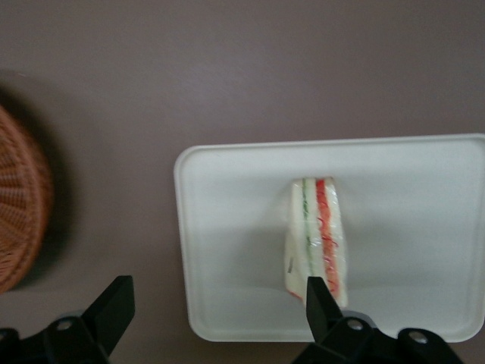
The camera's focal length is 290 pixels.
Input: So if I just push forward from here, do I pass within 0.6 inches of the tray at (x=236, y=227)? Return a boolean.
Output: False
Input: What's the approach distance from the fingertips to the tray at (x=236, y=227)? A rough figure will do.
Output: It's 0.20 metres.
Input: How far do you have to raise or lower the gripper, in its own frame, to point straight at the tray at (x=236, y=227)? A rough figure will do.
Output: It's 0.03 metres down in the gripper's frame.
